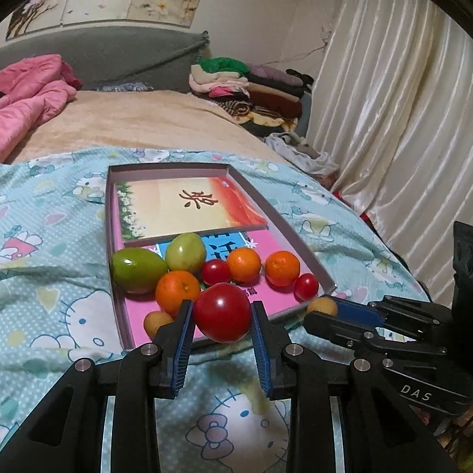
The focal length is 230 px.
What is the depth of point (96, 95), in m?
1.00
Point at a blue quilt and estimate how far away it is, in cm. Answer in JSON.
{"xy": [42, 329], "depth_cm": 14.4}
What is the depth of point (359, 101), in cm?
114.3
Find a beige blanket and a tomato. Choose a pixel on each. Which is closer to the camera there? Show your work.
Beige blanket: at (165, 119), depth ≈ 69.1 cm
Tomato: at (221, 311), depth ≈ 10.2 cm
Depths: 10.2 < 69.1
Answer: tomato
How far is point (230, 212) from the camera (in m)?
0.32
